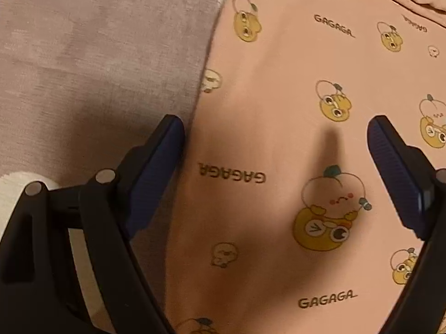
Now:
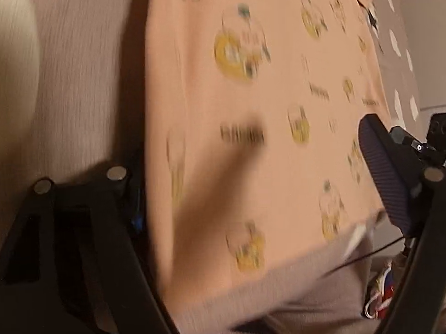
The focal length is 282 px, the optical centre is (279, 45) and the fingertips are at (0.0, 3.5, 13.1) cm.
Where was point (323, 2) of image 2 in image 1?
out of view
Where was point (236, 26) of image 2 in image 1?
[321, 197]
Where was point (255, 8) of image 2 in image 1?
[348, 157]
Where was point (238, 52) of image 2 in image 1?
[324, 225]
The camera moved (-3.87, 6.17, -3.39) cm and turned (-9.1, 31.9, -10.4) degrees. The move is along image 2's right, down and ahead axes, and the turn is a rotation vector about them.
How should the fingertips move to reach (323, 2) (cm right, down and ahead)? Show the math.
In image 1: out of view, so can't triangulate
Depth ≈ 30.0 cm
Right of the camera ≈ 4.8 cm
Down from the camera ≈ -4.7 cm
From the fingertips = (right, down, depth) - fingertips = (4.8, -4.7, 30.0) - (0.0, 3.5, 13.1) = (4.8, -8.2, 16.9) cm
Would the fingertips close on that exact spot? no
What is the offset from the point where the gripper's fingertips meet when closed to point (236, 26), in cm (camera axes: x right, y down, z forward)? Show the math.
In image 1: (321, 197)
Lens distortion: too large to triangulate
Depth ≈ 16.1 cm
Right of the camera = (x - centre x) · depth / focal length = (236 - 279) · 16.1 / 282 = -2.5 cm
Down from the camera = (y - centre y) · depth / focal length = (26 - 45) · 16.1 / 282 = -1.1 cm
From the fingertips = (right, down, depth) - fingertips = (-2.5, -1.1, 16.1) - (0.0, 3.5, 13.1) = (-2.5, -4.6, 3.0) cm
Would the fingertips close on that exact spot? no
